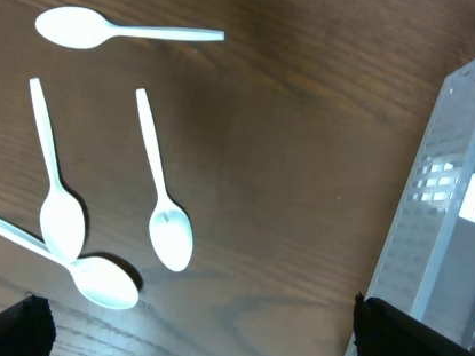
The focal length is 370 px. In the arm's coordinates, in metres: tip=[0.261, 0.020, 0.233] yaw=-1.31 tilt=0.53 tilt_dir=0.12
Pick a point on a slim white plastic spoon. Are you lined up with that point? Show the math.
Slim white plastic spoon: at (103, 283)
Where the gripper would land: (177, 241)
Offset right in the image: about -0.065 m
Offset up in the image: about -0.037 m
Image right, in the arm's axes = (cos(yaw), sin(yaw)) = (cos(-1.31), sin(-1.31)) = (0.258, -0.966)
Image up, in the arm's axes = (-sin(yaw), cos(yaw)) = (0.966, 0.258)
Move = offset right * image right + offset up * image up = -0.065 * (0.258, -0.966) + (-0.037) * (0.966, 0.258) = (-0.053, 0.053) m
Goal = tip + move = (0.261, 0.020) + (-0.053, 0.053) = (0.208, 0.073) m
Distance to move = sqrt((-0.053)^2 + 0.053^2) = 0.075 m
Lined up (within 0.02 m)? 0.075 >= 0.02, so no
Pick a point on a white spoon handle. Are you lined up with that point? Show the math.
White spoon handle: at (34, 86)
Where the gripper would land: (177, 241)
Offset right in the image: about -0.132 m
Offset up in the image: about 0.140 m
Image right, in the arm's axes = (cos(yaw), sin(yaw)) = (cos(-1.31), sin(-1.31)) = (0.258, -0.966)
Image up, in the arm's axes = (-sin(yaw), cos(yaw)) = (0.966, 0.258)
Move = offset right * image right + offset up * image up = -0.132 * (0.258, -0.966) + 0.140 * (0.966, 0.258) = (0.101, 0.164) m
Goal = tip + move = (0.261, 0.020) + (0.101, 0.164) = (0.362, 0.184) m
Distance to move = sqrt(0.101^2 + 0.164^2) = 0.193 m
Lined up (within 0.02 m)? 0.193 >= 0.02, so no
